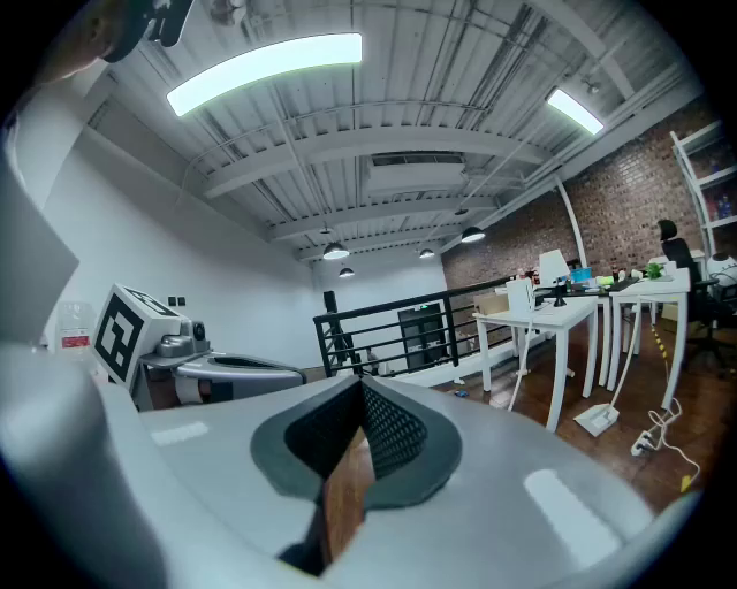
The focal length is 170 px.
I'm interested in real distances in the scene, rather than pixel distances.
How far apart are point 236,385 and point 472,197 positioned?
5.043m

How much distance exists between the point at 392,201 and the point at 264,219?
8.758 feet

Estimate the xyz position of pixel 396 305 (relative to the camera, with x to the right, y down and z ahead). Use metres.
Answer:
(0.333, 0.166, 1.759)

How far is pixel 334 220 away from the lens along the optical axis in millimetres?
3423

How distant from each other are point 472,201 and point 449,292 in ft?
10.841

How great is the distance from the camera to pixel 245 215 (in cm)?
254.2

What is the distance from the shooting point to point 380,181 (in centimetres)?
224.9

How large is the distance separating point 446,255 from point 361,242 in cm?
333.8

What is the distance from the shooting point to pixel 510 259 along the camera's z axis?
3.662 m

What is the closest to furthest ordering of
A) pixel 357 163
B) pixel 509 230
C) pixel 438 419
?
pixel 438 419, pixel 357 163, pixel 509 230

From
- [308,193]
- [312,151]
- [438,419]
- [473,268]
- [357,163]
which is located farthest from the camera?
[473,268]

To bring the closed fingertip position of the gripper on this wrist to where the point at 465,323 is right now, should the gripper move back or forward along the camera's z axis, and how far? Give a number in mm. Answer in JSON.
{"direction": "forward", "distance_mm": 1700}

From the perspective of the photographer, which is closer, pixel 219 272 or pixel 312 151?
pixel 312 151

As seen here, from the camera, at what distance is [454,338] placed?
1.773m

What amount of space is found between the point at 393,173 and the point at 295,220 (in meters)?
2.269

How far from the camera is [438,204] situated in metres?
3.523

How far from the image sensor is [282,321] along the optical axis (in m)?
3.475

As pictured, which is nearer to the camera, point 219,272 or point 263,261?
point 219,272

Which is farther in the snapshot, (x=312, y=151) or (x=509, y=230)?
(x=509, y=230)

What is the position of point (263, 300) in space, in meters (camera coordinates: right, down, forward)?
(-1.836, 0.211, 2.898)

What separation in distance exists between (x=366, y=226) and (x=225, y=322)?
3.925 metres

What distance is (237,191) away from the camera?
2.087m

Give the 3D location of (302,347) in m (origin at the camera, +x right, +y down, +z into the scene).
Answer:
(-1.607, 1.527, 4.244)

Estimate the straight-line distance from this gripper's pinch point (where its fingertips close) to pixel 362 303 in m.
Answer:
5.813

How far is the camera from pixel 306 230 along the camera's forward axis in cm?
340.4

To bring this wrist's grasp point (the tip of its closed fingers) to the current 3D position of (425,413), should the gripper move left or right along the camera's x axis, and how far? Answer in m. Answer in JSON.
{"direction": "right", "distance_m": 0.032}

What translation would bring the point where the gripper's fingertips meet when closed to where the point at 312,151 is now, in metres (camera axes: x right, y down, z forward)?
(-0.557, -1.567, 1.461)
